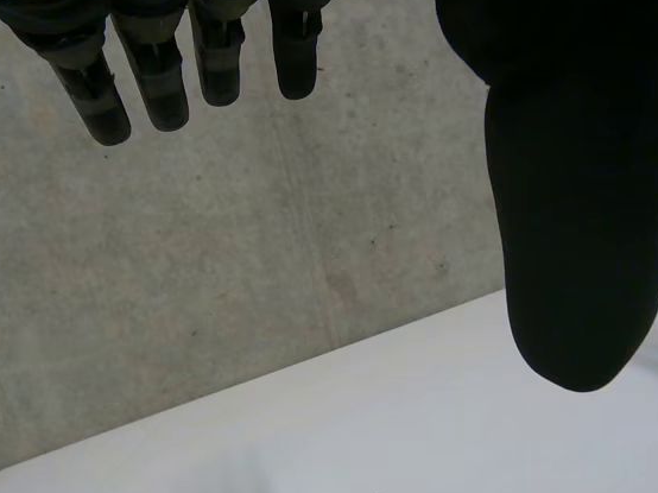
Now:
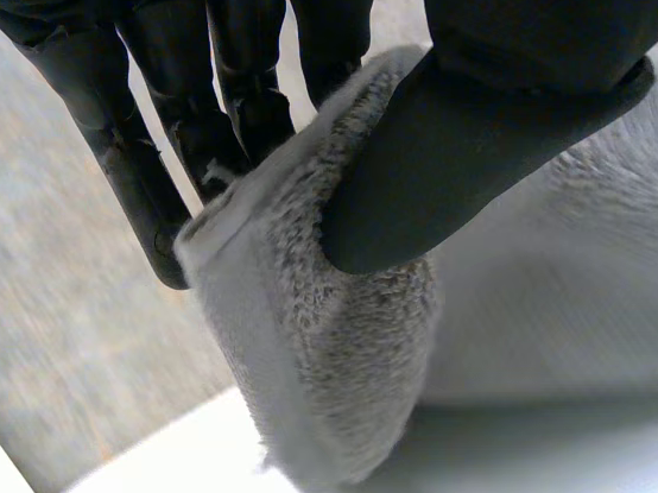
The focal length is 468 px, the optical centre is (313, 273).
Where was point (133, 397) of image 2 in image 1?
[62, 408]
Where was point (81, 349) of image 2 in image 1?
[23, 362]
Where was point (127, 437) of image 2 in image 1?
[49, 440]
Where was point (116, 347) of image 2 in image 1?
[56, 365]
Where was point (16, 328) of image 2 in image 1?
out of view
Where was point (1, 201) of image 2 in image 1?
out of view
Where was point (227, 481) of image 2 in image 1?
out of view
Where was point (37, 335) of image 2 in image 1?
out of view
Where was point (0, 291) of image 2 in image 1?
out of view
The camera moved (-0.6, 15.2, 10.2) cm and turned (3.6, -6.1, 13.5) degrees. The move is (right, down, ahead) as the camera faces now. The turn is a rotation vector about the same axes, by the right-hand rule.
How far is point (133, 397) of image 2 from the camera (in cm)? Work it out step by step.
Same point in image 1: (62, 408)
Lens distortion: small
With the camera's turn undone = (62, 408) rotated by (-3.6, 6.1, -13.5) degrees = (158, 482)
Parallax in y = 482 − 397 = 85 px
Pixels from centre = 482 − 273 = 209 px
Depth = (focal length × move down − pixels from centre × move ahead) ÷ parallax = (468 × 15.2 − 209 × 10.2) ÷ 85 = (7113.6 − 2131.8) ÷ 85 = 4981.8 ÷ 85 = 58.6 cm
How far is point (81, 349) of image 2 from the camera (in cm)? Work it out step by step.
Same point in image 1: (23, 362)
Lens distortion: small
With the camera's turn undone = (23, 362) rotated by (-3.6, 6.1, -13.5) degrees = (114, 444)
Parallax in y = 444 − 349 = 95 px
Pixels from centre = 444 − 273 = 171 px
Depth = (focal length × move down − pixels from centre × move ahead) ÷ parallax = (468 × 15.2 − 171 × 10.2) ÷ 95 = (7113.6 − 1744.2) ÷ 95 = 5369.4 ÷ 95 = 56.5 cm
